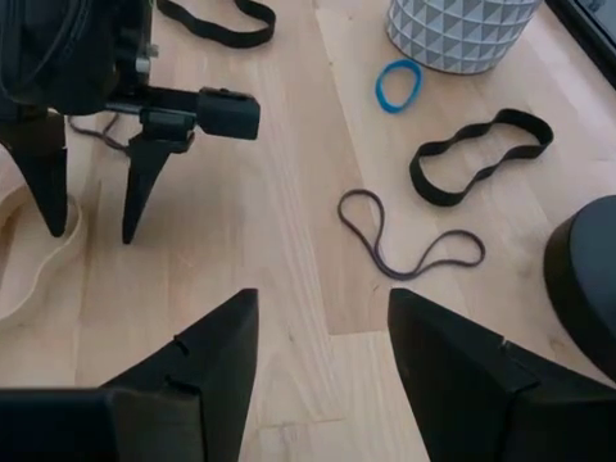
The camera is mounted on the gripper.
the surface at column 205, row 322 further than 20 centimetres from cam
No

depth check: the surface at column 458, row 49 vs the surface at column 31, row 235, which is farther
The surface at column 458, row 49

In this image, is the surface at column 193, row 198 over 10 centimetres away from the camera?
Yes

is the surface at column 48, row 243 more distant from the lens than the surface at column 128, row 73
Yes

